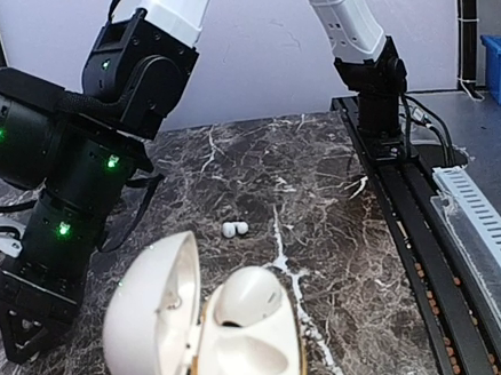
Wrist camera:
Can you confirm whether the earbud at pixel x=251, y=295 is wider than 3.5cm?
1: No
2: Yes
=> 1
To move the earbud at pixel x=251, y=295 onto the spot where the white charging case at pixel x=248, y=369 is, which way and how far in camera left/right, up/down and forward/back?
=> left 0.1cm / down 1.2cm / back 1.5cm
